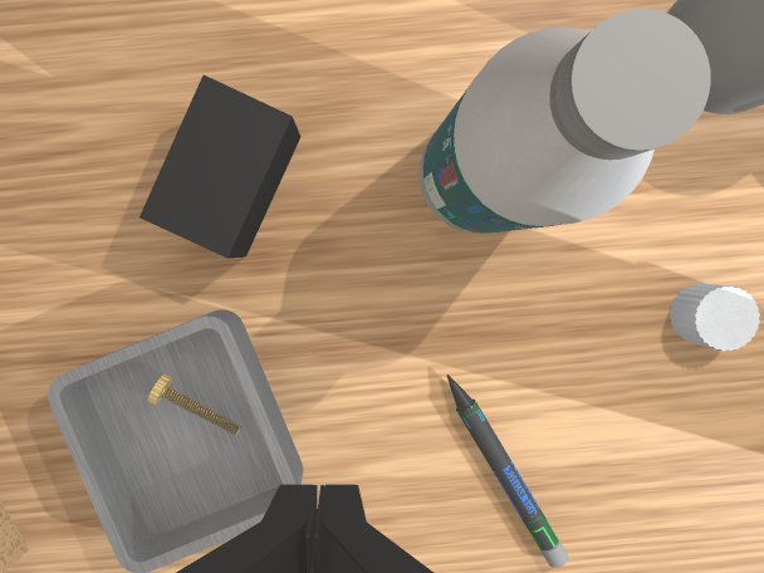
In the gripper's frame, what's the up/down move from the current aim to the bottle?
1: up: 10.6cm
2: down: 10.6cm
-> 1
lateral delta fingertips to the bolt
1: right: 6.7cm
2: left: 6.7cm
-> 2
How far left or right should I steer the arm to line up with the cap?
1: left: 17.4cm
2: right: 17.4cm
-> 2
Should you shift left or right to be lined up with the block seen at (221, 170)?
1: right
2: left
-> 2
